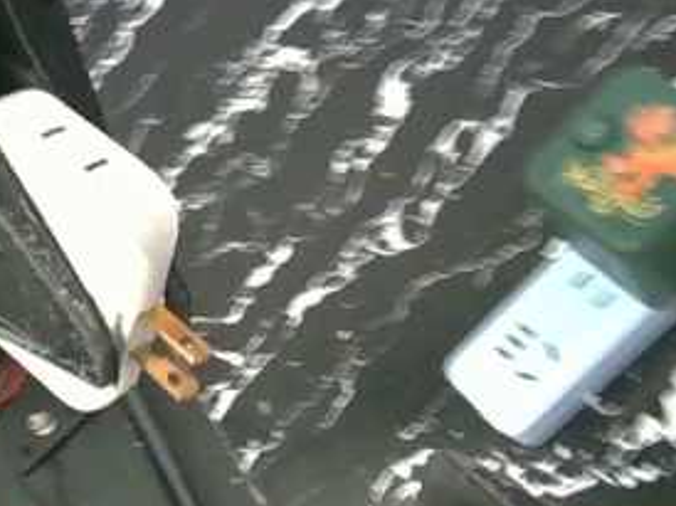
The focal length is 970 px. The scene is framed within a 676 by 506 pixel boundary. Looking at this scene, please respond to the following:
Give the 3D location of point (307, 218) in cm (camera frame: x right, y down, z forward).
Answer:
(-1.7, -1.8, 51.9)

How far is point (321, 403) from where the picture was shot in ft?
1.542

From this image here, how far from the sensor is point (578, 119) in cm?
36.8

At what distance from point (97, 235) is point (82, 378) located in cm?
3.4

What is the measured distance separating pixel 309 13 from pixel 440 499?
47.3 centimetres

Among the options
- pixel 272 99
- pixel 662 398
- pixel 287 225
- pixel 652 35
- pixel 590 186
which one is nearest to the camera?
pixel 590 186

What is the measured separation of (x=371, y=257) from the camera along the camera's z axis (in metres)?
0.489

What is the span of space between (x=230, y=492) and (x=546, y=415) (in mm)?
168

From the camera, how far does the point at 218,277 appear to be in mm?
531

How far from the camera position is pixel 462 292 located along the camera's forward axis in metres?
0.458

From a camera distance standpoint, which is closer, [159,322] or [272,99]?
[159,322]

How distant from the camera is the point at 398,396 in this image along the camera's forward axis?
1.484 ft

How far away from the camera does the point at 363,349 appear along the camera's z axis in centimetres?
47.1

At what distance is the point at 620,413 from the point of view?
0.403 m

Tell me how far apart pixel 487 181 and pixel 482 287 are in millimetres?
54

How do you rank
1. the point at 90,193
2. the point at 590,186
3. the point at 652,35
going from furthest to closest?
the point at 652,35, the point at 590,186, the point at 90,193

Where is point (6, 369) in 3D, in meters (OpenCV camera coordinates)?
(-0.205, 0.071, 0.575)

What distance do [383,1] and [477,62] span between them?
0.078 metres

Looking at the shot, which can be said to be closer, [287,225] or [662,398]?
[662,398]

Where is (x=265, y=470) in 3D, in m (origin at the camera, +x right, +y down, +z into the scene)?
(-0.036, 0.107, 0.469)

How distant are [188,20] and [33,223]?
1.518 ft

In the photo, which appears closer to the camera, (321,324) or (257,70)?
(321,324)

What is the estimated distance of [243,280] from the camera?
0.524 metres
